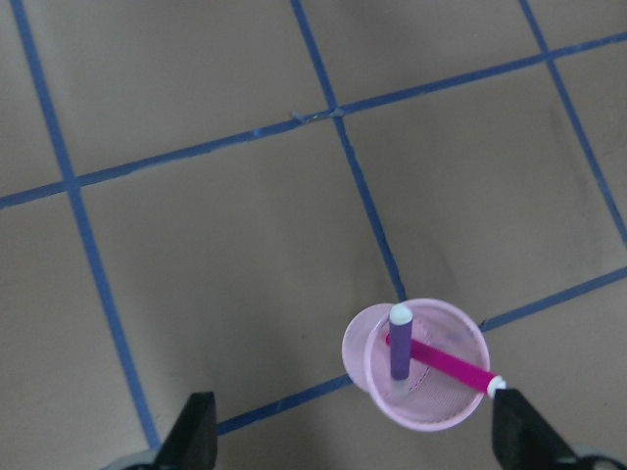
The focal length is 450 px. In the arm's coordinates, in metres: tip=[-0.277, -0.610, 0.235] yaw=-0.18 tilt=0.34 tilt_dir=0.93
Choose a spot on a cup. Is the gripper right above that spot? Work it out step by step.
Cup: pixel (431, 410)
Going straight down, the gripper lands at: (290, 356)
Gap right in the image ≈ 0.096 m
Gap up in the image ≈ -0.036 m
Image right, in the arm's axes = (cos(yaw), sin(yaw)) = (cos(-0.18), sin(-0.18)) = (0.984, -0.179)
Image up, in the arm's axes = (-sin(yaw), cos(yaw)) = (0.179, 0.984)
Move = gap right × image right + gap up × image up = 0.096 × (0.984, -0.179) + (-0.036) × (0.179, 0.984) = (0.088, -0.053) m
Target = tip + move = (-0.277, -0.610) + (0.088, -0.053) = (-0.189, -0.663) m
Length of the move = √(0.088² + (-0.053)²) = 0.103 m
Lined up (within 0.02 m)? 0.103 ≥ 0.02, so no
